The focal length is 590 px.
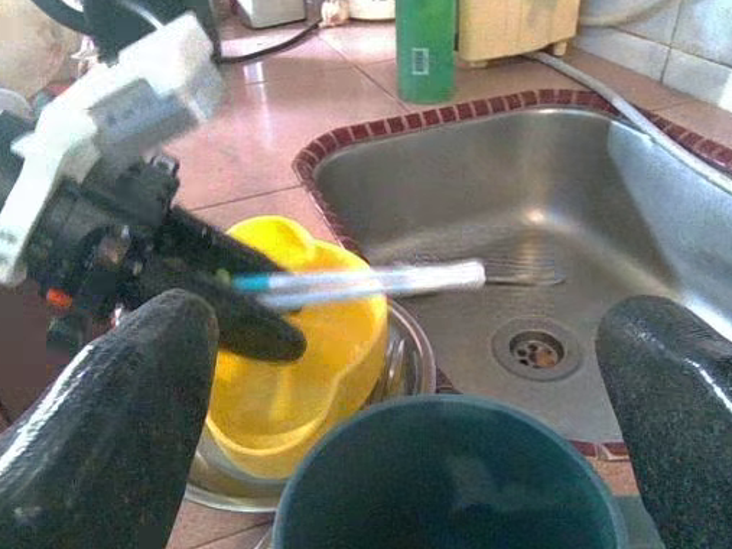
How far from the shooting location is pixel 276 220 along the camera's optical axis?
0.311 meters

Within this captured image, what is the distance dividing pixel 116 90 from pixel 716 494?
182 millimetres

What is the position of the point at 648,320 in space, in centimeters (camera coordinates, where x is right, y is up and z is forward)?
(4.2, -0.7, 8.5)

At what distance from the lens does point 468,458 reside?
0.179 meters

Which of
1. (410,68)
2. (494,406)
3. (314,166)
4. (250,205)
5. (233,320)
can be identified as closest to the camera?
(494,406)

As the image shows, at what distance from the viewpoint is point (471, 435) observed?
0.173m

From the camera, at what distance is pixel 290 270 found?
11.58 inches

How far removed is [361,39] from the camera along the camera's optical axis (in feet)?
2.714

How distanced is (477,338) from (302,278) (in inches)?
13.33

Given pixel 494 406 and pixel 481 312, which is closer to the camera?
pixel 494 406

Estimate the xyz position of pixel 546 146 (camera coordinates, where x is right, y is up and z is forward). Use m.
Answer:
(0.194, 0.137, 0.628)

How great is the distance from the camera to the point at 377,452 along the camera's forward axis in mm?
174

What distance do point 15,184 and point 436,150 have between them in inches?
18.49

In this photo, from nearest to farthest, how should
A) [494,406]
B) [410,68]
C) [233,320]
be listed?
[494,406], [233,320], [410,68]

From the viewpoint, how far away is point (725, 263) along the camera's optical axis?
494mm

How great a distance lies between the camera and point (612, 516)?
0.141 m

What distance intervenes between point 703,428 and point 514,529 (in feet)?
0.424

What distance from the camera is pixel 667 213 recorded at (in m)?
0.542

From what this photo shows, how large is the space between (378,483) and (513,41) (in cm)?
59.5

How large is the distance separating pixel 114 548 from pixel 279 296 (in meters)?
0.194

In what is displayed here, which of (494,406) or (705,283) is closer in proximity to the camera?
(494,406)

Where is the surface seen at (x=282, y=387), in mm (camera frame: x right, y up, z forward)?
(-34, -46, 237)
